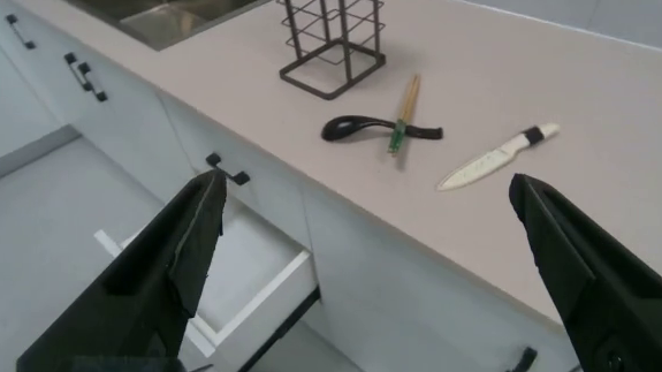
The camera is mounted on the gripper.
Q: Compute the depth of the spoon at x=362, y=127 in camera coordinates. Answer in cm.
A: Around 52.9 centimeters
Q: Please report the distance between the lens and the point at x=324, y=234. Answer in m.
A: Around 0.609 meters
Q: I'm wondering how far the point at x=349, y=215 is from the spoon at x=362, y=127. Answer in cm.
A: Around 12.6 centimeters
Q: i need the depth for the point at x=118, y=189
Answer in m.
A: Around 1.592 meters
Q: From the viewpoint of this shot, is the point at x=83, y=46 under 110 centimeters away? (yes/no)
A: Yes
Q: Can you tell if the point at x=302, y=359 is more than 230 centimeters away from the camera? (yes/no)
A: No
